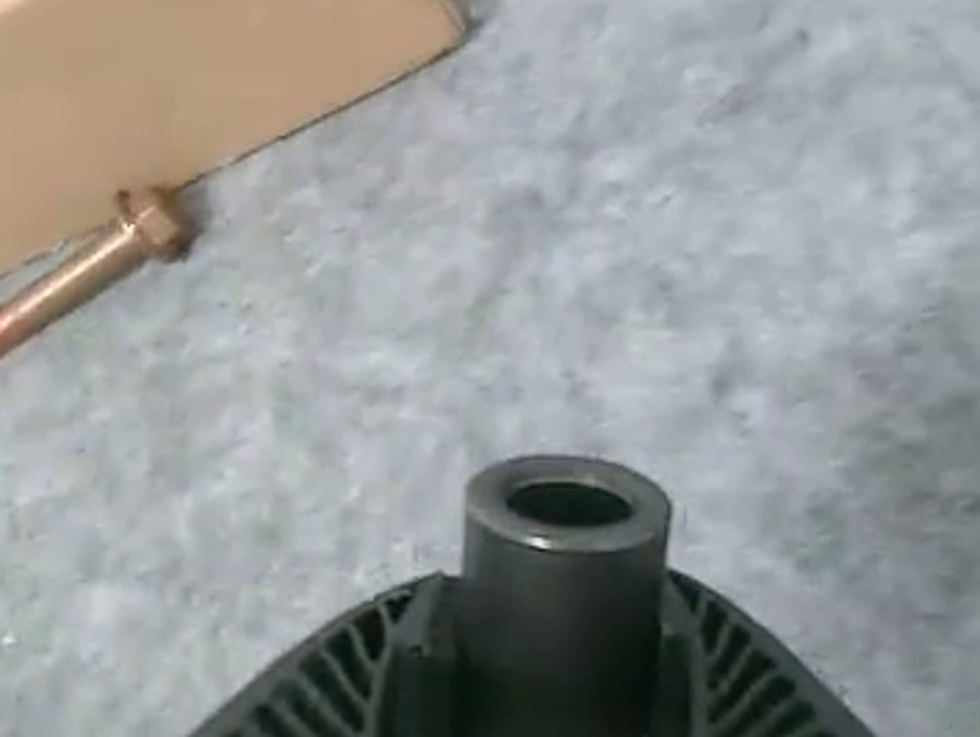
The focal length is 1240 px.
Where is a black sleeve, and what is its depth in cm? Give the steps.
Position in the image: (563, 707)
Endpoints: (469, 657), (657, 670)
Size in the image = √((657 − 469)² + (670 − 657)²) = 188 px
Physical size ≈ 1.8 cm
Depth = focal length × physical size / size in the image = 1240 × 1.8 / 188 = 11.9 cm
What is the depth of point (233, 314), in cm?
29.4
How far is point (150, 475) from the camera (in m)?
0.281
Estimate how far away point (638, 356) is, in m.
0.258
